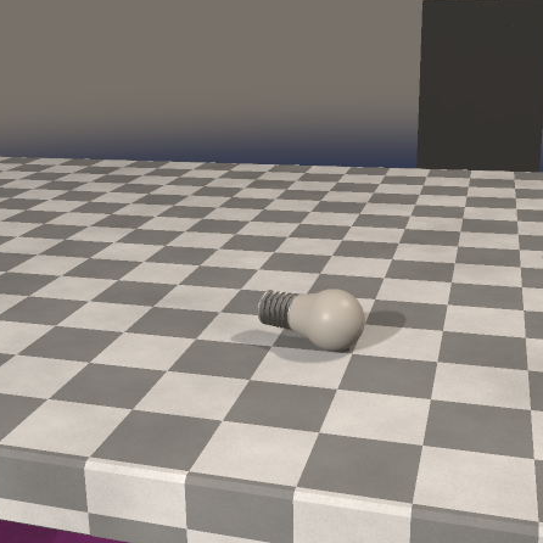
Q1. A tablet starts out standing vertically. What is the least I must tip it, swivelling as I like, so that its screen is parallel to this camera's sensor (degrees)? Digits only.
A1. 18

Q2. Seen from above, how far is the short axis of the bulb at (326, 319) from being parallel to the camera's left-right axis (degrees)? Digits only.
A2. 59

